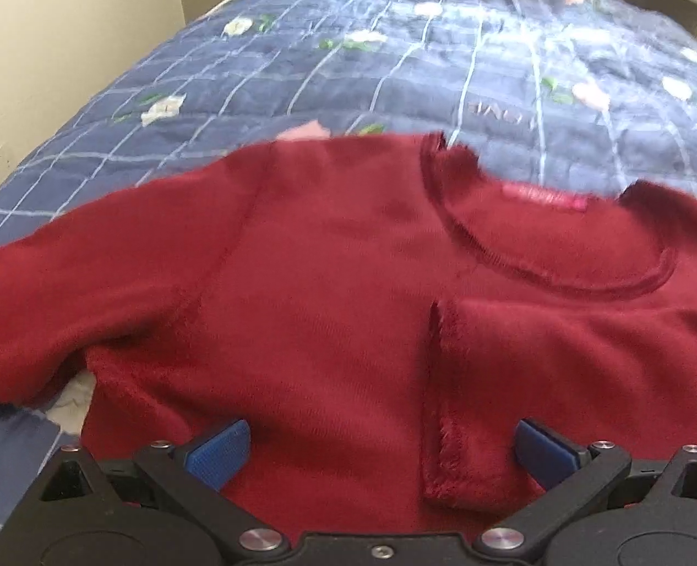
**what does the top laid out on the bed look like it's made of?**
It looks like a soft, fleecy knit fabric.

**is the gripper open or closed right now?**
The gripper is open, with a wide gap between its fingers.

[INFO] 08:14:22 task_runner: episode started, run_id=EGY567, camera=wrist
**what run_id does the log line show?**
The run_id is EGY567.

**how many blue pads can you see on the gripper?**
There are two blue pads visible.

**What's the distance to the blue checked quilt at x=433, y=53 from the camera position?**
Approx. 38.7 cm

**Tell me the distance from the viewpoint to the spot at x=254, y=214.**
Approx. 21.8 cm

